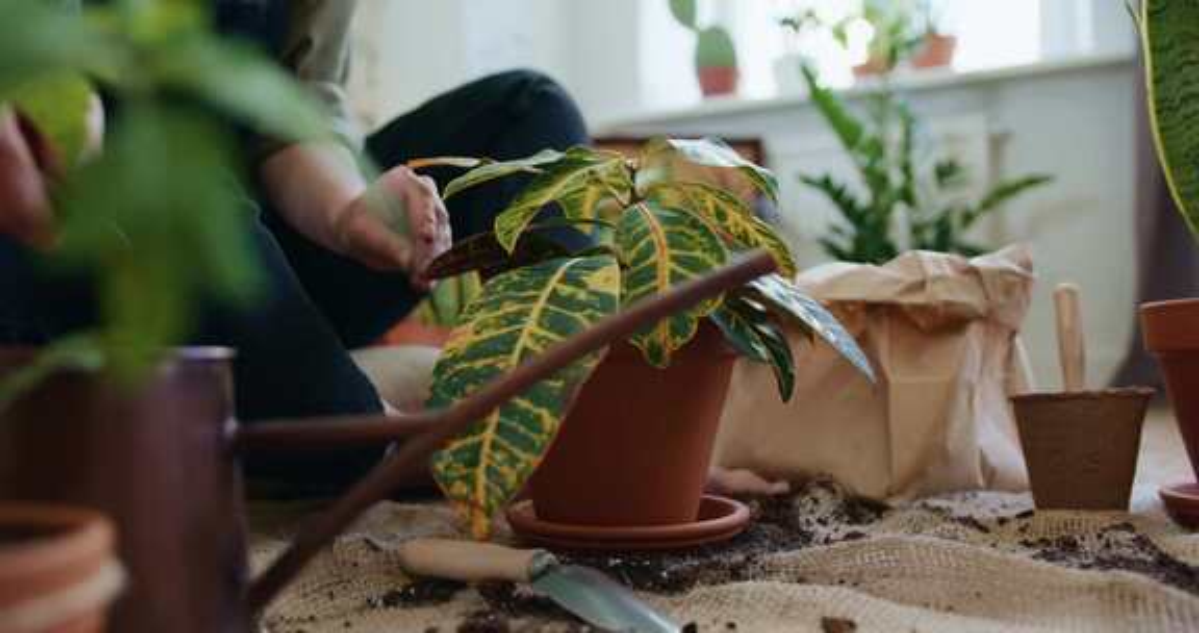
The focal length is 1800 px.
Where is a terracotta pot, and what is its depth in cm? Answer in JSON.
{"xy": [638, 440], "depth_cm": 124.9}
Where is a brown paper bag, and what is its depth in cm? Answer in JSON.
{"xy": [916, 382], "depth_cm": 162.5}
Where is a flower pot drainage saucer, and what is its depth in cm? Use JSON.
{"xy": [633, 538], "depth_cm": 124.5}
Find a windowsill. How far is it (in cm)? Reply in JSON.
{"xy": [862, 86], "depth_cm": 323.7}
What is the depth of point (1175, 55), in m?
1.327
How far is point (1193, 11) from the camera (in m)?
1.325
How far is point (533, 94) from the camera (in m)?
1.627
